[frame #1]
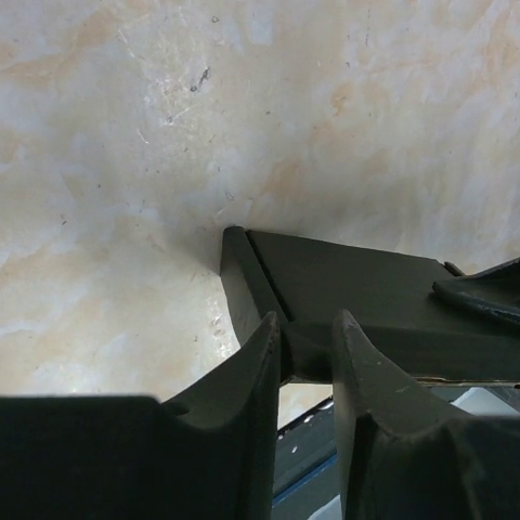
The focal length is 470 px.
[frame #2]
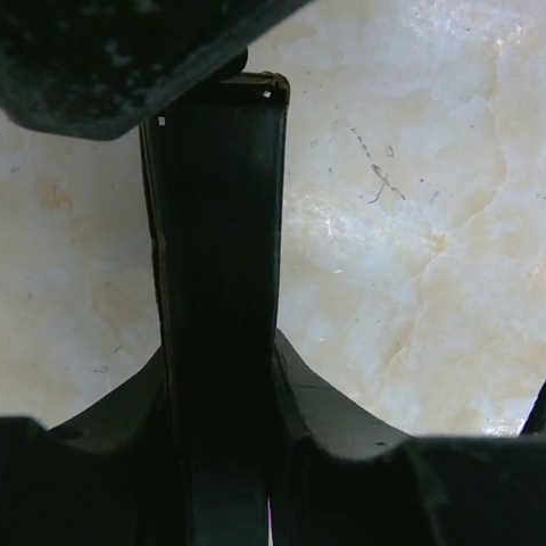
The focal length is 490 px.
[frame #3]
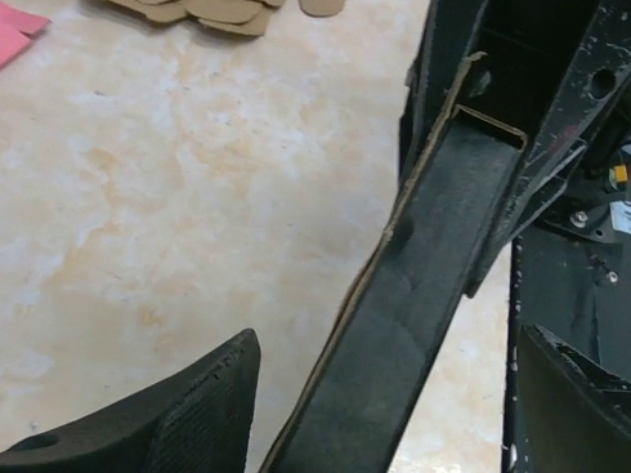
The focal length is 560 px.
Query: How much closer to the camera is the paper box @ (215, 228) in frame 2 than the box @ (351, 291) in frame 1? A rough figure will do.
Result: 10 centimeters
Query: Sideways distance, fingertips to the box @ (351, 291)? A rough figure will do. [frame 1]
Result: 2 centimeters to the right
